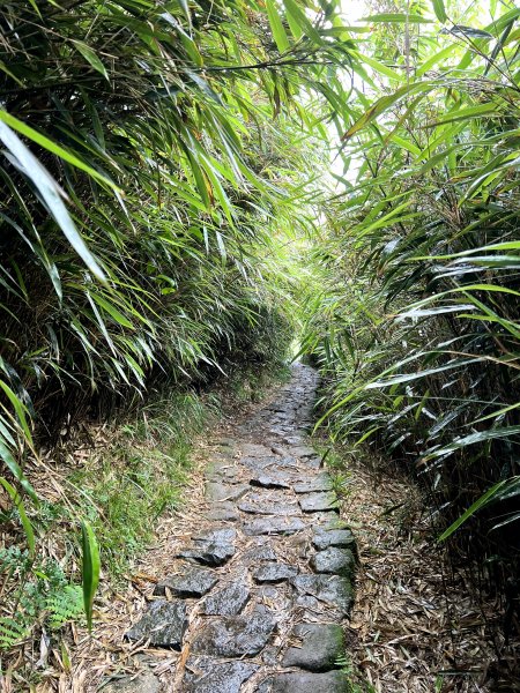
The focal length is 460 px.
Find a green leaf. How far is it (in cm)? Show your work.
Pixel: (89, 569)
Opposite edges: (86, 521), (90, 631)
Apparent size = √((90 - 86)² + (631 - 521)²) = 110 px
Physical size ≈ 22.0 cm
Distance = focal length × physical size / apparent size = 460 × 22.0 / 110 = 92.0 cm
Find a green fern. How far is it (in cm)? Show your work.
Pixel: (64, 605)
Opposite edges: (49, 625), (79, 586)
Apparent size = √((79 - 49)² + (625 - 586)²) = 49 px
Physical size ≈ 18.1 cm
Distance = focal length × physical size / apparent size = 460 × 18.1 / 49 = 169.9 cm
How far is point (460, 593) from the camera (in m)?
1.847
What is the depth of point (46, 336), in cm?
169.8
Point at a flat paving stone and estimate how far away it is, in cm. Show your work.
Pixel: (235, 635)
Opposite edges: (192, 646), (275, 625)
Apparent size = √((275 - 192)² + (646 - 625)²) = 86 px
Physical size ≈ 34.8 cm
Distance = focal length × physical size / apparent size = 460 × 34.8 / 86 = 186.1 cm
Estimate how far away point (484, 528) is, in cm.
155.8
